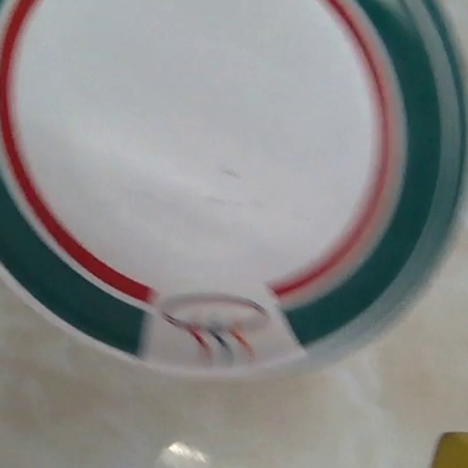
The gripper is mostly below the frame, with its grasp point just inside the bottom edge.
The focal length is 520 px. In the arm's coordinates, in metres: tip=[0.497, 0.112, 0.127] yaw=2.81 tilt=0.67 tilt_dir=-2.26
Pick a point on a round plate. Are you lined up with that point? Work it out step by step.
Round plate: at (199, 146)
Where the gripper would land if it went straight down: (103, 403)
Gap right in the picture ≈ 0.026 m
Gap up in the picture ≈ 0.089 m
Picture right, in the arm's axes = (cos(yaw), sin(yaw)) = (cos(2.81), sin(2.81)) = (-0.946, 0.326)
Picture up, in the arm's axes = (-sin(yaw), cos(yaw)) = (-0.326, -0.946)
Move = gap right * picture right + gap up * picture up = 0.026 * (-0.946, 0.326) + 0.089 * (-0.326, -0.946) = (-0.054, -0.076) m
Target = tip + move = (0.497, 0.112) + (-0.054, -0.076) = (0.443, 0.036) m
Distance to move = sqrt((-0.054)^2 + (-0.076)^2) = 0.093 m
Lined up (within 0.02 m)? 0.093 >= 0.02, so no
